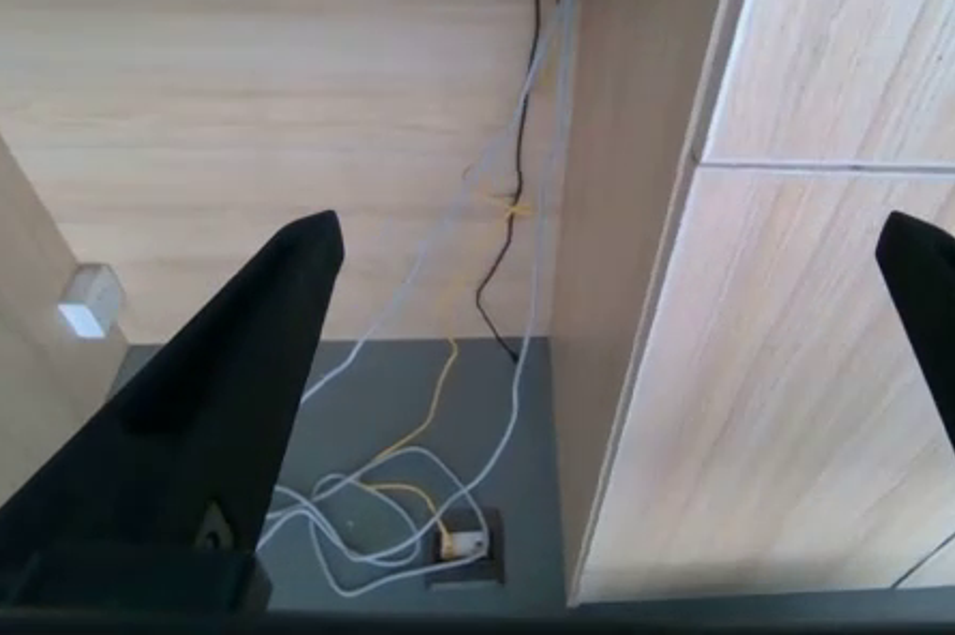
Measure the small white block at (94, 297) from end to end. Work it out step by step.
Physical size: about 10.6 cm
Edge pixels: (77, 332), (109, 269)
Size in pixels = sqrt((109 - 77)^2 + (332 - 269)^2) = 71 px
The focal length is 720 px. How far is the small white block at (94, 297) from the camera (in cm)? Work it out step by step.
Depth = focal length * physical size / size in pixels = 720 * 10.6 / 71 = 107.5 cm
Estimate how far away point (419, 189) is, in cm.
107.1
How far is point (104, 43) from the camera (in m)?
0.868
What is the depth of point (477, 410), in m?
1.247
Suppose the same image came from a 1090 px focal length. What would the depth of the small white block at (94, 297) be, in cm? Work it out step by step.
Depth = focal length * physical size / size in pixels = 1090 * 10.6 / 71 = 162.7 cm
